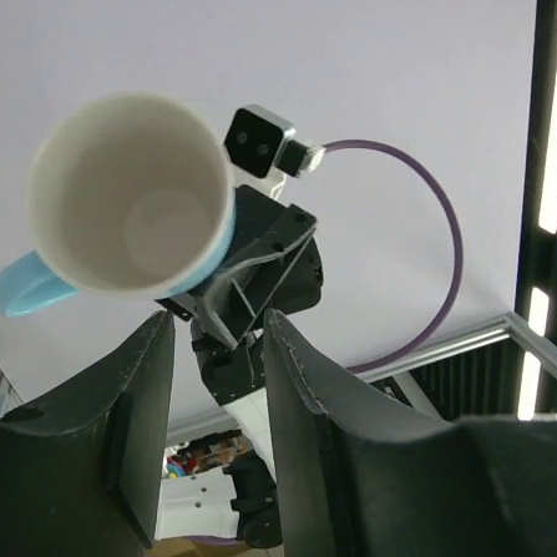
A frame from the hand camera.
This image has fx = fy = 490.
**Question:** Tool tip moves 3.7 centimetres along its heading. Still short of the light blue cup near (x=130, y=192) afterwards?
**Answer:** yes

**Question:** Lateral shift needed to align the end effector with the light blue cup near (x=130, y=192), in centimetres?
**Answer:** Close to 4.1 centimetres to the left.

